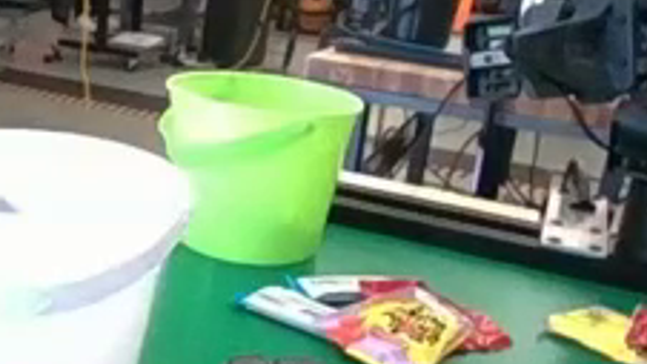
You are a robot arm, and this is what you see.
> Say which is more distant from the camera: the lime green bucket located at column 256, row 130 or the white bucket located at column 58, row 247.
the lime green bucket
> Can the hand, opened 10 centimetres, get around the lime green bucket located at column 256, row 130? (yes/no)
no
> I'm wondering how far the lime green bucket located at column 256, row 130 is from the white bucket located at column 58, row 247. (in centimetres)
approximately 28.6 centimetres
